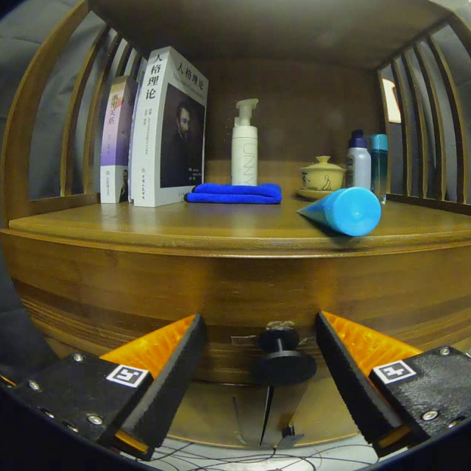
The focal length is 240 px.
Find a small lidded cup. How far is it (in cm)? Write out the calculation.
Position in the image: (323, 174)
Edge pixels: (301, 173), (343, 173)
Size in pixels = 343 − 301 = 42 px
Actual size ≈ 6.9 cm
Distance from the camera = focal length × actual size ÷ size in pixels = 240 × 6.9 ÷ 42 = 39.4 cm
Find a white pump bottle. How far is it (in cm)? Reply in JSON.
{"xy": [243, 147], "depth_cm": 37.9}
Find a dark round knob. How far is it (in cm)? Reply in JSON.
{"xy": [283, 362], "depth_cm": 10.7}
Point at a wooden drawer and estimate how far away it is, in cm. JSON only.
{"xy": [249, 301], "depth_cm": 13.7}
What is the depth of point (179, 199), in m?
0.35
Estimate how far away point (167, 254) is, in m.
0.13
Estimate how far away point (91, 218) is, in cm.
18.8
